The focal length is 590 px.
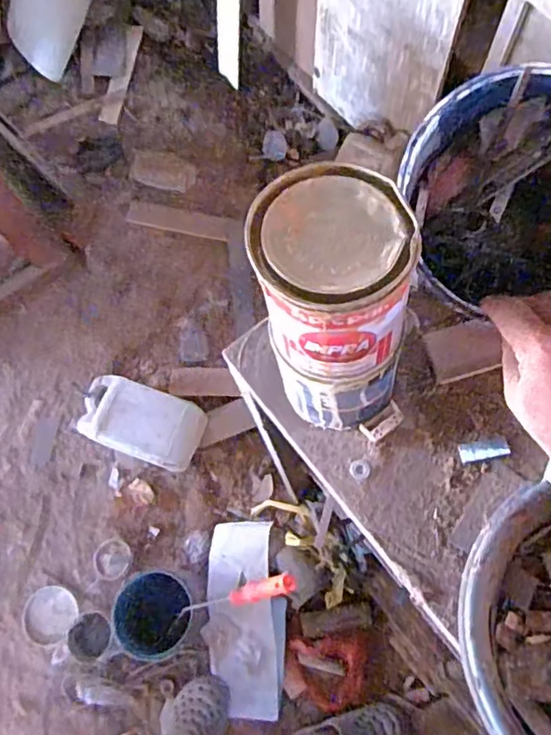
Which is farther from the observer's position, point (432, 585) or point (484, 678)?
point (432, 585)

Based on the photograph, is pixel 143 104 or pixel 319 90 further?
pixel 143 104

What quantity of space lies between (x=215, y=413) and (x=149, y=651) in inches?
23.73

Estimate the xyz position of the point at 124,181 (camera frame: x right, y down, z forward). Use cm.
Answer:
(-48.1, -59.9, 191.6)

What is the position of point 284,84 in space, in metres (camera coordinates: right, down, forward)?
(0.033, -0.997, 2.057)

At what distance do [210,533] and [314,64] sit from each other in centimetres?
142.9

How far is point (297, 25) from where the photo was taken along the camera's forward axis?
1852 millimetres

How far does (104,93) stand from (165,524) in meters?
1.496

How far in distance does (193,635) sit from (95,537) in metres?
0.382

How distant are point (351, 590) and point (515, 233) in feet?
3.454

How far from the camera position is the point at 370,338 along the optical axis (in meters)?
0.401

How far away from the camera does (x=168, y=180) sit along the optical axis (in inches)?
75.54

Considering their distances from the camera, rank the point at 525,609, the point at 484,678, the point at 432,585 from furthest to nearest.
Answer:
the point at 432,585 → the point at 525,609 → the point at 484,678

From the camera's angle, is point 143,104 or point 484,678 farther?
point 143,104

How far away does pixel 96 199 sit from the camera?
6.227ft

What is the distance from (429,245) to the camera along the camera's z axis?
55.8cm

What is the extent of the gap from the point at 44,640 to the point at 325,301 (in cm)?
148.6

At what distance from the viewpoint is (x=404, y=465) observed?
55.3cm

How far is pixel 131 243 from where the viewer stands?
1861 mm

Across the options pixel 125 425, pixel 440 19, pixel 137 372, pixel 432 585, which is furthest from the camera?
pixel 137 372

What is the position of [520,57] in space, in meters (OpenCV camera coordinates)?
(0.528, -0.669, 1.224)

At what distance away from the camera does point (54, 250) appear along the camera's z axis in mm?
1869

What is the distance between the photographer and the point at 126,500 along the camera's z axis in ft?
5.292
